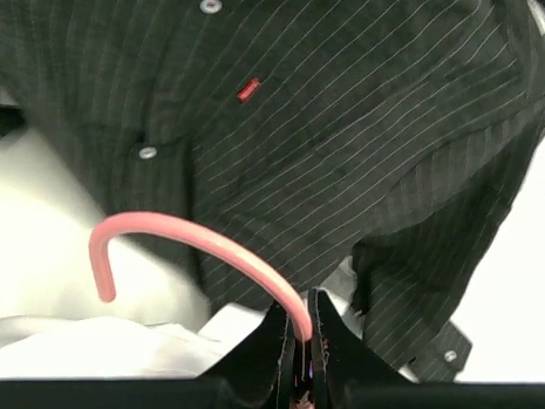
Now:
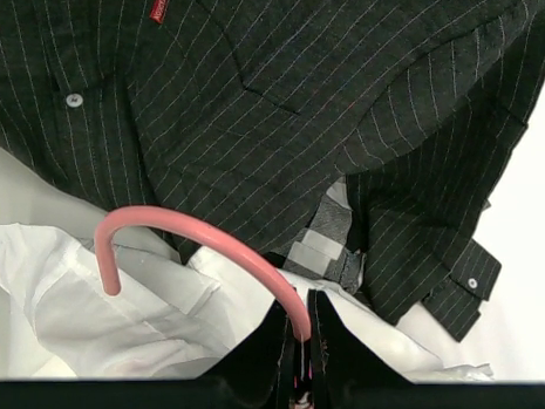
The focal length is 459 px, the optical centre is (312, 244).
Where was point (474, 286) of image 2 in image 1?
[451, 358]
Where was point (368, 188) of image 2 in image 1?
[370, 260]
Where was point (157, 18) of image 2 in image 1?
[243, 97]
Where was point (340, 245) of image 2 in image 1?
[346, 303]
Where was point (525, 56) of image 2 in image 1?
[514, 155]
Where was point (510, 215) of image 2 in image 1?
[480, 301]
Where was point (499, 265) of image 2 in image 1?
[470, 344]
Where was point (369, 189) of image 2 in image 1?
[371, 261]
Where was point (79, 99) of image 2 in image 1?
[152, 152]
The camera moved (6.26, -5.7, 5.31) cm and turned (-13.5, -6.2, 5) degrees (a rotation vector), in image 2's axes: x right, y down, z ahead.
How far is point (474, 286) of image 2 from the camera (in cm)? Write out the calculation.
Match in image 1: (451, 358)
Lens distortion: small
Without the rotation = (451, 358) rotated by (13.5, 6.2, -5) degrees = (508, 235)
Disparity in y = 235 - 286 = -51 px
Pixels from centre = 235 - 244 = -9 px
Depth = (focal length * move down - pixels from centre * move ahead) / disparity = (459 * (-5.7) - (-9) * 5.31) / (-51) = (-2616.3 - (-47.79)) / (-51) = -2568.51 / (-51) = 50.4 cm
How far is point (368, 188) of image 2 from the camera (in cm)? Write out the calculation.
Match in image 1: (370, 260)
Lens distortion: small
Without the rotation = (370, 260) rotated by (13.5, 6.2, -5) degrees = (420, 142)
Disparity in x = 420 - 368 = 52 px
Pixels from centre = 420 - 312 = 108 px
Depth = (focal length * move right - pixels from centre * move ahead) / disparity = (459 * 6.26 - 108 * 5.31) / 52 = (2873.34 - 573.48) / 52 = 2299.86 / 52 = 44.2 cm
